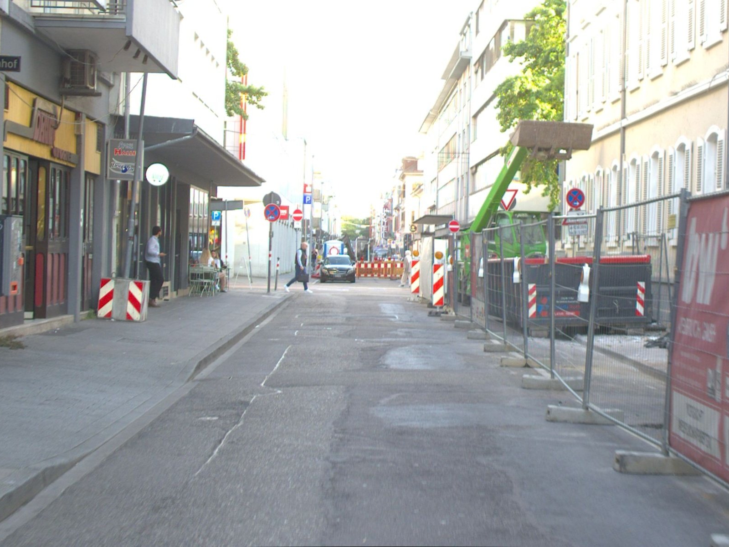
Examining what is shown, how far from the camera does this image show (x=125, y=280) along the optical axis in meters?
28.8

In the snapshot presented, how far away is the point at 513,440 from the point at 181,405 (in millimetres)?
4239

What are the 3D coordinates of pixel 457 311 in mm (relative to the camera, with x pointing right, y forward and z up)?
(2126, 35602, -858)

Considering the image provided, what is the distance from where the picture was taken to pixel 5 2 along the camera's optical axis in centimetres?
1980

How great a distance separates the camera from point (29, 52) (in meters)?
21.5

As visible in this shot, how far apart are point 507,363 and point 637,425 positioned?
7.06 metres

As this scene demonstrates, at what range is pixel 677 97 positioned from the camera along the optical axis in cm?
3485

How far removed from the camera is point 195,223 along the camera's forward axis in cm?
4359

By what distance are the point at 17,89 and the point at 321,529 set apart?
1387cm

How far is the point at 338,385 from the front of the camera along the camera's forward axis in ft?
58.8

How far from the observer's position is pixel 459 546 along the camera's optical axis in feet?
25.9

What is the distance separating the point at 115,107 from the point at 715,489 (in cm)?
2018

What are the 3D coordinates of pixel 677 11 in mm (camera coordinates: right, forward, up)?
(7079, 35243, 5883)

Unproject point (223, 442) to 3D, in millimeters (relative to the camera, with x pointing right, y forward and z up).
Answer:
(-1126, 12472, -1339)

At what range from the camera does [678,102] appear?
3486cm

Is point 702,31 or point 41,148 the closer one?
point 41,148

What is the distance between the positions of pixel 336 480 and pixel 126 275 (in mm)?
19048

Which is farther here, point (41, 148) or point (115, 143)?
point (115, 143)

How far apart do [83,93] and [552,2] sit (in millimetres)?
46824

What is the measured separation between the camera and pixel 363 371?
1966 centimetres

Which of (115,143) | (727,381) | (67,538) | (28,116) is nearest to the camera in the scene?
(67,538)

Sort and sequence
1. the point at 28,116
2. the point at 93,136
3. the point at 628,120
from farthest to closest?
1. the point at 628,120
2. the point at 93,136
3. the point at 28,116

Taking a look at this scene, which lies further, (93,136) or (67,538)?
(93,136)
